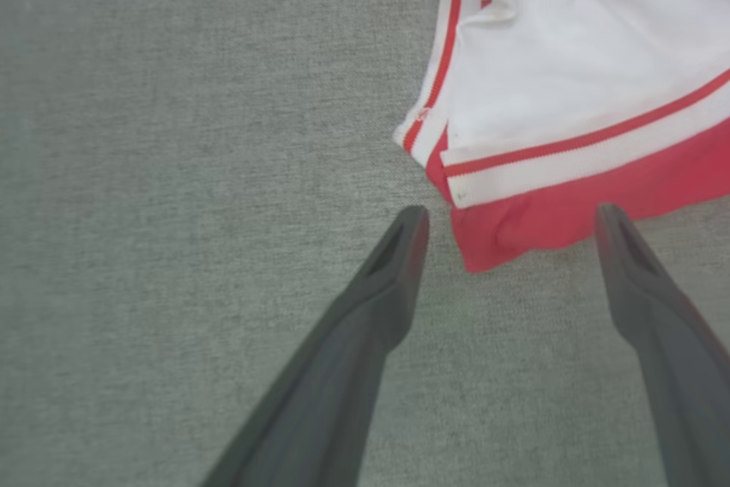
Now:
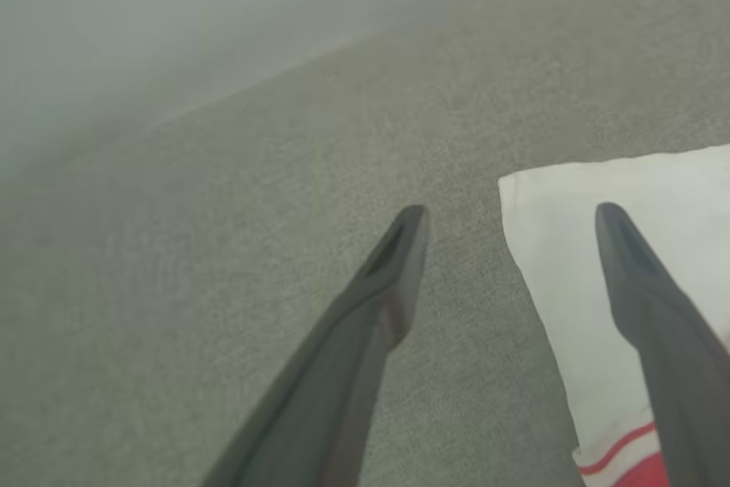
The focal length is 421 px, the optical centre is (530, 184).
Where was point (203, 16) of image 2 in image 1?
out of view
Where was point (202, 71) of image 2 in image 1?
out of view
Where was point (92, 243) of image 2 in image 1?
out of view
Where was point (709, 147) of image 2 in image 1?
out of view
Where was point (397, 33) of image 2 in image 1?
out of view
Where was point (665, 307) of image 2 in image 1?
on the gripper
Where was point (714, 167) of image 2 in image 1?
out of view
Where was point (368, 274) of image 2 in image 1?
on the gripper
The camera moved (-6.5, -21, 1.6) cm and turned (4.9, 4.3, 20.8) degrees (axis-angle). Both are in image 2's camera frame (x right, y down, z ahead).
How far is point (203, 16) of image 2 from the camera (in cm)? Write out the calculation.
In image 1: out of view, so can't triangulate
Depth ~ 35.6 cm
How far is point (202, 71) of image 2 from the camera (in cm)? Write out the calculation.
In image 1: out of view, so can't triangulate
Depth ~ 39.8 cm
